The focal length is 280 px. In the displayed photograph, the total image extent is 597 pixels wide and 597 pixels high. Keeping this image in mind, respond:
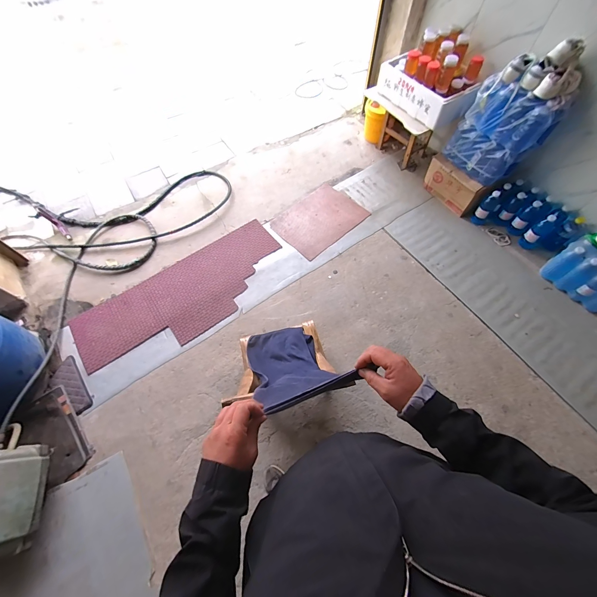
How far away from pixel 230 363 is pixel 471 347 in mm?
1349

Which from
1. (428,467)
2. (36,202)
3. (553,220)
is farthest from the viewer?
(36,202)

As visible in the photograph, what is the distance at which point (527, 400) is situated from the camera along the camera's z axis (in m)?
1.41

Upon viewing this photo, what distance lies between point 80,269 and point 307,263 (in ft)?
4.91

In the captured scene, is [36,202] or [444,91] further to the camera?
[36,202]

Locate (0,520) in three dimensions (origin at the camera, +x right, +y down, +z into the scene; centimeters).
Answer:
(-108.3, 80.9, 102.3)

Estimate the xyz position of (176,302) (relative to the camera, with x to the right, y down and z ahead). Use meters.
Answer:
(-0.766, 0.025, 1.768)

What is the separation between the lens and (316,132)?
8.352 ft

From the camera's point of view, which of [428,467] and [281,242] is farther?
[281,242]

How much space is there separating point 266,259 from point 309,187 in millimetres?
781

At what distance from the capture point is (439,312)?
171.7cm

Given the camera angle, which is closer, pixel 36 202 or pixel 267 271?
pixel 267 271

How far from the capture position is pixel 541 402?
1400 mm

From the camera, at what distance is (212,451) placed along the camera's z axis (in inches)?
17.23

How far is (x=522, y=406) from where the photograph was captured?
54.92 inches

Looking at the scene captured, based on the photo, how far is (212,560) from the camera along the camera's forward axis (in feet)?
1.18

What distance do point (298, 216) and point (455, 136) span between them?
45.74 inches

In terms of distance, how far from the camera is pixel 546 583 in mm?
183

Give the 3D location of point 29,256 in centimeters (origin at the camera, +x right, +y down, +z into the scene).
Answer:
(-180.7, -28.2, 189.0)

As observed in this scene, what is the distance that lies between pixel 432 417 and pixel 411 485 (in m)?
0.17

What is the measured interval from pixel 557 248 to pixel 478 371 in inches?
37.66

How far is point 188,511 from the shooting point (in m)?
0.40

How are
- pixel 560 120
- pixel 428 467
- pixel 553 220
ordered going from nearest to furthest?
pixel 428 467 < pixel 560 120 < pixel 553 220
